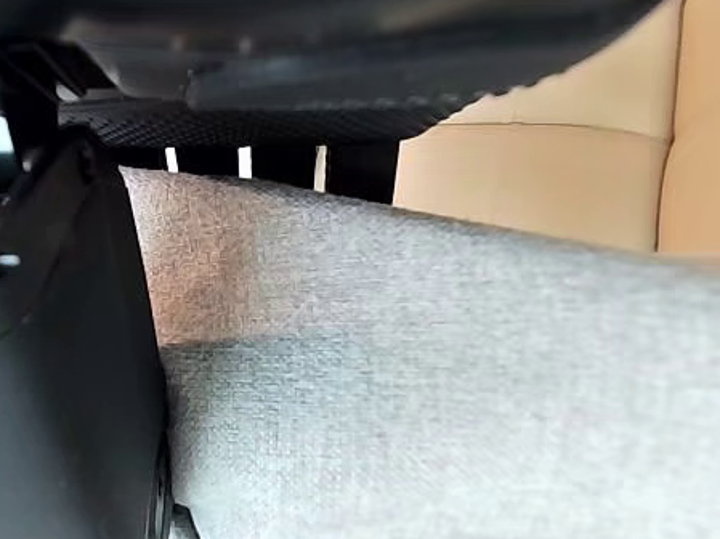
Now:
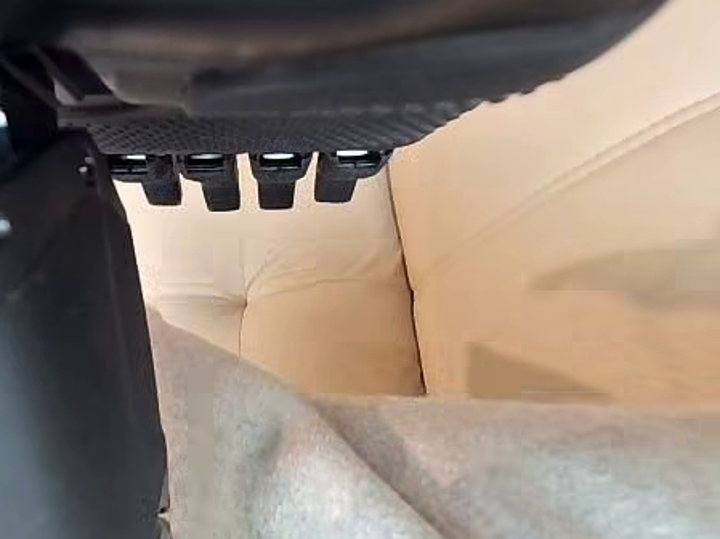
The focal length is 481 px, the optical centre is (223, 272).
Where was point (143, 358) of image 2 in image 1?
on the gripper
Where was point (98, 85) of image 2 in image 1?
on the gripper
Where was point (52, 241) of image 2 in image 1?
on the gripper
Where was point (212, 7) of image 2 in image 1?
on the gripper
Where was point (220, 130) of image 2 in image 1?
on the gripper
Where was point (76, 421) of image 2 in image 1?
on the gripper
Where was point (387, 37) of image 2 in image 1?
on the gripper
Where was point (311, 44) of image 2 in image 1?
on the gripper
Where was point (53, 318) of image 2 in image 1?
on the gripper
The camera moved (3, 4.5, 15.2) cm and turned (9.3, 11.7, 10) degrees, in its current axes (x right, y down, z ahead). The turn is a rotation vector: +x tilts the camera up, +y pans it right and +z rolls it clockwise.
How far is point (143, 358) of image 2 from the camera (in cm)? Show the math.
Same point in image 1: it moves with the camera, so can't triangulate
Depth by eye: about 7.2 cm
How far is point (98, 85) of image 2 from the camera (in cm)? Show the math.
Same point in image 1: it moves with the camera, so can't triangulate
Depth by eye: about 6.2 cm
